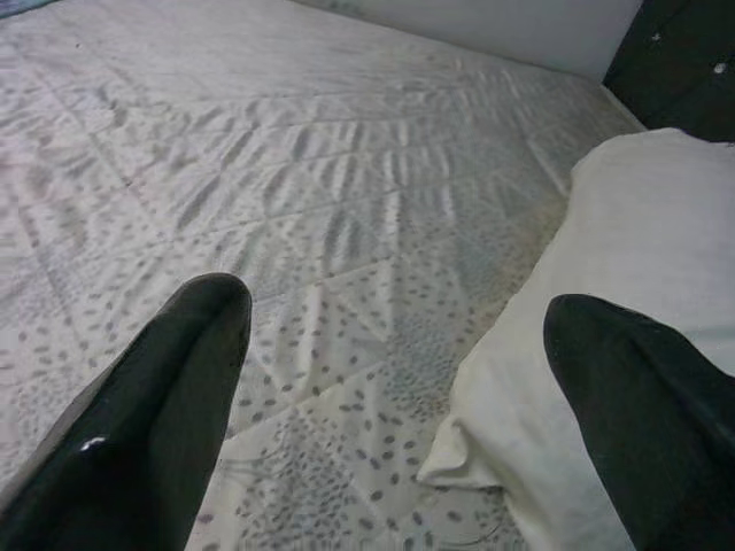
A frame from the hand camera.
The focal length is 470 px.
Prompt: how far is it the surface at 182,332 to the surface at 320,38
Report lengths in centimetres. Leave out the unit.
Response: 108.6

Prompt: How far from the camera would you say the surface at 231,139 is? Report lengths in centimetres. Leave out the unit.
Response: 59.3

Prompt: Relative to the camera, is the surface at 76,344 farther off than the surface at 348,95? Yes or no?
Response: no

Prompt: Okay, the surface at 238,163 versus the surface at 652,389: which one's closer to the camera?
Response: surface at 652,389

